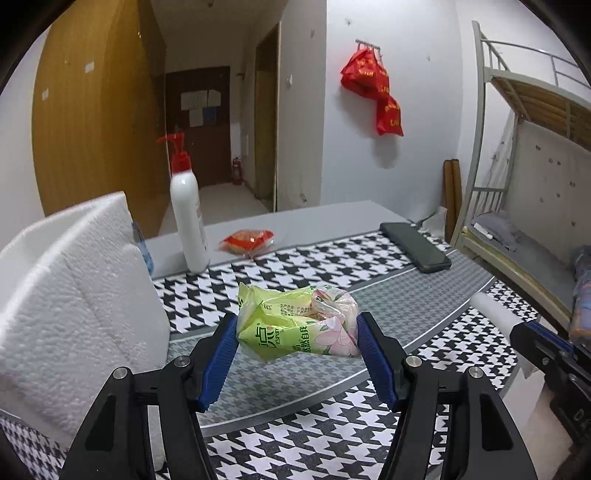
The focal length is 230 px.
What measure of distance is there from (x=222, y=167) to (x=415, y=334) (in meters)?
3.855

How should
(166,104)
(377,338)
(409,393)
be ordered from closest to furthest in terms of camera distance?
(409,393)
(377,338)
(166,104)

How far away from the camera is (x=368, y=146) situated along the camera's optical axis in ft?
4.391

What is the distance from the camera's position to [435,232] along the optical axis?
1.783 meters

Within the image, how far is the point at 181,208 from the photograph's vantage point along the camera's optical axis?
0.865 feet

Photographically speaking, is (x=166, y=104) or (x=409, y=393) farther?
(x=166, y=104)

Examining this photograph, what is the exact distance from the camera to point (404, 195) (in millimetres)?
1695

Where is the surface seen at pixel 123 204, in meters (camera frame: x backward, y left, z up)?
(-0.146, 0.145, 0.044)

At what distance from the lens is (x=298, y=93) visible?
1.323 metres

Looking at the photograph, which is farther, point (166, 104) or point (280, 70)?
point (166, 104)

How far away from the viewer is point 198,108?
2767 millimetres

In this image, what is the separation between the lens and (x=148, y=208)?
1.771m

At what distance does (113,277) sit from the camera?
0.401 feet

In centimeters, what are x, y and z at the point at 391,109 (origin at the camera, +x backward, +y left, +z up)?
(-114.3, -60.4, 95.0)

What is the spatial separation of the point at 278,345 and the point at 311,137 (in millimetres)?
1474

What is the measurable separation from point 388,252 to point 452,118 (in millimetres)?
2160

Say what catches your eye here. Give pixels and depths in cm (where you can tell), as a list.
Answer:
- white styrofoam block (70, 303)
- green tissue pack (296, 327): 10.6 cm

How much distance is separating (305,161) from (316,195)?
265mm
